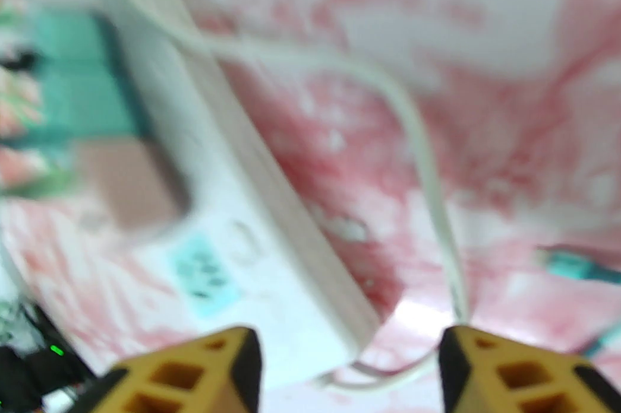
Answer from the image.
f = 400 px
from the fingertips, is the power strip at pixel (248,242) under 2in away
No.

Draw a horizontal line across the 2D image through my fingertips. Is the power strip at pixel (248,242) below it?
No.

